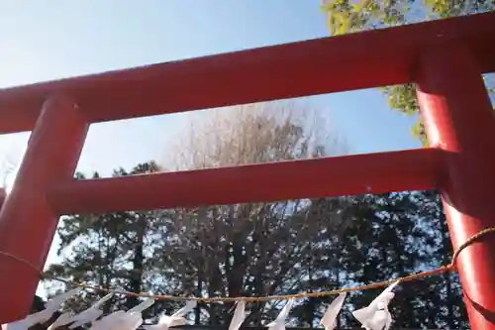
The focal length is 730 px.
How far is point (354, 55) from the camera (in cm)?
500.1
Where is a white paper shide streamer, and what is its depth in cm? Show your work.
Pixel: (333, 312)
Endpoints: (325, 329), (344, 292)
Apparent span = sqrt((344 - 325)^2 + (329 - 292)^2) = 42 px
Real span ≈ 24.7 cm
Distance from the camera = focal length * real span / apparent span = 730 * 24.7 / 42 = 429.3 cm
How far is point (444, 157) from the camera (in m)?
4.429
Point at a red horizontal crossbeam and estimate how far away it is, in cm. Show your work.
Pixel: (253, 181)
Endpoints: (51, 199), (438, 166)
Apparent span = sqrt((438 - 51)^2 + (199 - 166)^2) = 388 px
Real span ≈ 253.0 cm
Distance from the camera = focal length * real span / apparent span = 730 * 253.0 / 388 = 476.0 cm
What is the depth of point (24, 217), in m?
4.941
